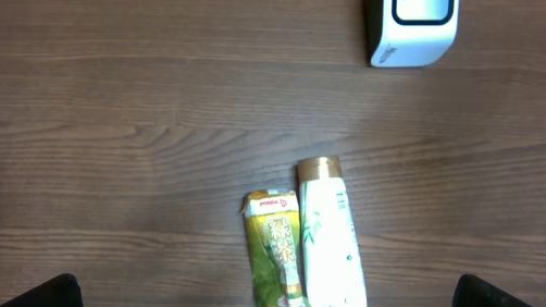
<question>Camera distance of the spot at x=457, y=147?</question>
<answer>453 millimeters</answer>
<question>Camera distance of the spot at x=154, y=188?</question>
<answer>402 millimeters</answer>
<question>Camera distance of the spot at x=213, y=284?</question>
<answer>389 millimeters</answer>
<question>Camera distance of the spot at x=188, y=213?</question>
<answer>401 millimeters</answer>
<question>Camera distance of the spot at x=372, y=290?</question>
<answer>407 millimeters</answer>
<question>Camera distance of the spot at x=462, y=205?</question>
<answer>439 millimeters</answer>
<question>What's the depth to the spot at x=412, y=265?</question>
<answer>418 millimeters</answer>
